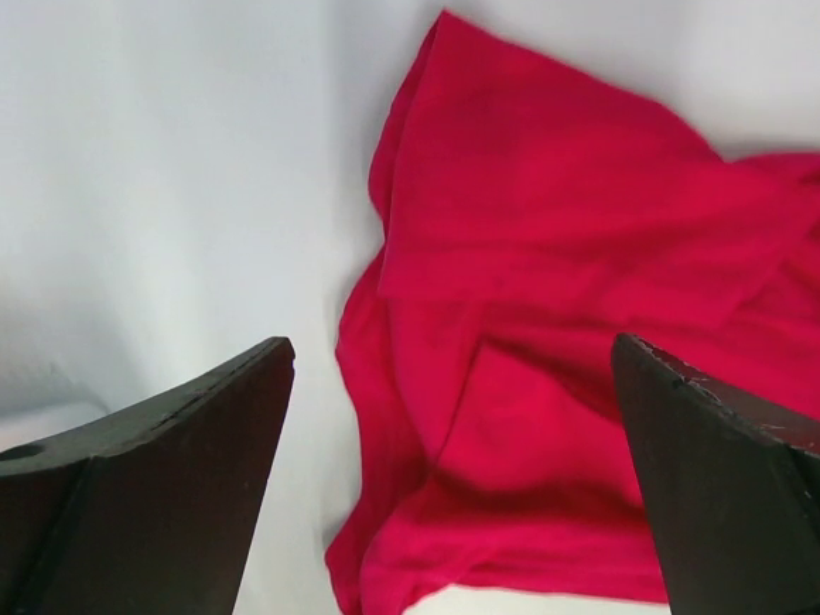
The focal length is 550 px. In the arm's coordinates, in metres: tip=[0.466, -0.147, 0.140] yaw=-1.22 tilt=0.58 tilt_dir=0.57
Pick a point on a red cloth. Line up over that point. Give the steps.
Red cloth: pixel (557, 212)
Going straight down, the gripper lands at: (486, 246)
Offset right in the image ~ 0.031 m
Offset up in the image ~ 0.017 m
Image right, in the arm's axes = (cos(yaw), sin(yaw)) = (cos(-1.22), sin(-1.22)) = (0.344, -0.939)
Image up, in the arm's axes = (-sin(yaw), cos(yaw)) = (0.939, 0.344)
Move = offset right * image right + offset up * image up = 0.031 * (0.344, -0.939) + 0.017 * (0.939, 0.344) = (0.027, -0.023) m
Goal = tip + move = (0.466, -0.147) + (0.027, -0.023) = (0.493, -0.170) m
Distance to move = sqrt(0.027**2 + (-0.023)**2) = 0.035 m
Lined up before moving (within 0.02 m)? 0.035 >= 0.02, so no
